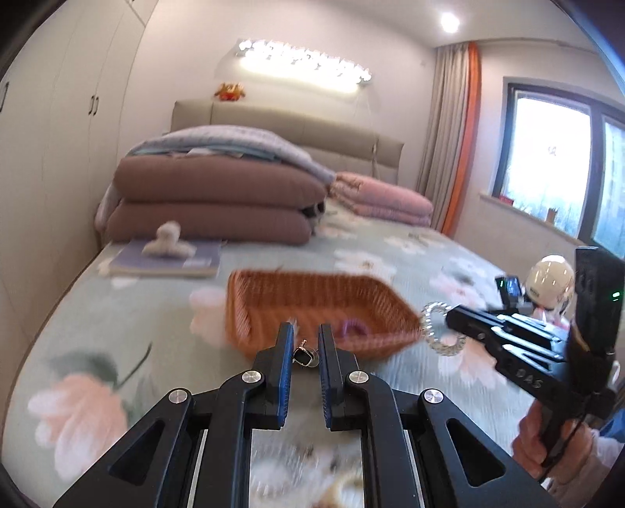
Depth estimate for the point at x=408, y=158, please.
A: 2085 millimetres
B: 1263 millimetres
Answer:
A: 2085 millimetres
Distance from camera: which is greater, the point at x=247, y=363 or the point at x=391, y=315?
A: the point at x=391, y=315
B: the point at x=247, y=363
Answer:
A: the point at x=391, y=315
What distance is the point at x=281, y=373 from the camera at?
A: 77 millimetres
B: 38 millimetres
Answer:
A: 77 millimetres
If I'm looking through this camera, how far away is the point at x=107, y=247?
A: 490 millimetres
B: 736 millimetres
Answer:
A: 490 millimetres
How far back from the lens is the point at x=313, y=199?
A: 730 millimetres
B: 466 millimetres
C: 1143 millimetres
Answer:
A: 730 millimetres
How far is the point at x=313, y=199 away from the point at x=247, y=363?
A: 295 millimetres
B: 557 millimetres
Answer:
B: 557 millimetres
